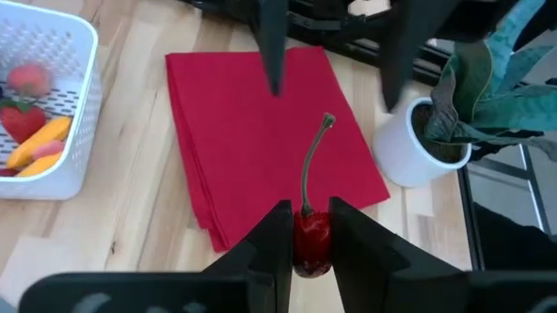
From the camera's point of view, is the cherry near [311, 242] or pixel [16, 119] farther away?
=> Pixel [16, 119]
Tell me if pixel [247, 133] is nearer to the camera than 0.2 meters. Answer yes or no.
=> No
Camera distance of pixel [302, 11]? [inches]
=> 17.5 inches
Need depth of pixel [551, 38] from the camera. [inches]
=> 104.1 inches
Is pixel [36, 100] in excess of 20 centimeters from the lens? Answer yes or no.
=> Yes
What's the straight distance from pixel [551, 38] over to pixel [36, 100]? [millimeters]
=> 3668 millimeters
